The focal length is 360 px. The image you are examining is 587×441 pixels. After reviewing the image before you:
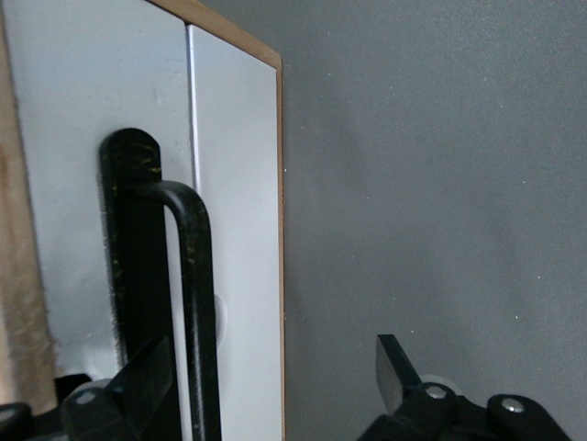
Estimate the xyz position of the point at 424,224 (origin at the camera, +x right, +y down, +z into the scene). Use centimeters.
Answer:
(9.4, 0.0, 26.0)

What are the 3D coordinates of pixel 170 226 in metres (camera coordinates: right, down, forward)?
(-0.057, 0.001, 0.161)

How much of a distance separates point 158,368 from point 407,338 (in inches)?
8.01

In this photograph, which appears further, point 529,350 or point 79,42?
point 529,350

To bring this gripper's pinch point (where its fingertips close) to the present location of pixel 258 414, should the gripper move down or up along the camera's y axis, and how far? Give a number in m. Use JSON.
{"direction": "down", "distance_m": 0.086}

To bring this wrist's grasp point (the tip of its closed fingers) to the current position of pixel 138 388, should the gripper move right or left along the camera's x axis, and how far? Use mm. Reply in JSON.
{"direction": "left", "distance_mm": 44}

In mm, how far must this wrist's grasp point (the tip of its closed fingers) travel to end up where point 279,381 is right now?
169

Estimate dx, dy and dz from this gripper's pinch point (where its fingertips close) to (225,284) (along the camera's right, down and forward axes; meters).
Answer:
(-0.032, -0.026, 0.049)

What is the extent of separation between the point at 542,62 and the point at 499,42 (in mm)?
28

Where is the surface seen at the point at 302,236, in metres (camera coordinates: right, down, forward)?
(0.005, 0.010, 0.298)

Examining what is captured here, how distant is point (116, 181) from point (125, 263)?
0.033m

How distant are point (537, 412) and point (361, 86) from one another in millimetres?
224

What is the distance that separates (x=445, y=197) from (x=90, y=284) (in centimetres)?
22.3

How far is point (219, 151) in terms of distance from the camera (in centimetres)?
20.3

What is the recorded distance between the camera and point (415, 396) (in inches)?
4.09

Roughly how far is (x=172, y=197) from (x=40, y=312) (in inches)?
2.25

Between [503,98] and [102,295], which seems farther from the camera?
[503,98]

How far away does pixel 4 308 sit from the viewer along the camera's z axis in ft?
0.344

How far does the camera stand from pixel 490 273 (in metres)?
0.250

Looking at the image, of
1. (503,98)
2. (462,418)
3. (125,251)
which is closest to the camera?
(462,418)

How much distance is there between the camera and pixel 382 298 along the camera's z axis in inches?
11.11

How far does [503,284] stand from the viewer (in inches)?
9.76

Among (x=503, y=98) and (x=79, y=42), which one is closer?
(x=79, y=42)

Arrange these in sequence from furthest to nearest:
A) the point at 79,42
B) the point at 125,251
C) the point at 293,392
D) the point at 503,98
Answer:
the point at 293,392
the point at 503,98
the point at 125,251
the point at 79,42

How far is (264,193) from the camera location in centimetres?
26.4

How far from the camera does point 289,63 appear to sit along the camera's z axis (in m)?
0.276

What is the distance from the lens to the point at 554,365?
0.245 metres
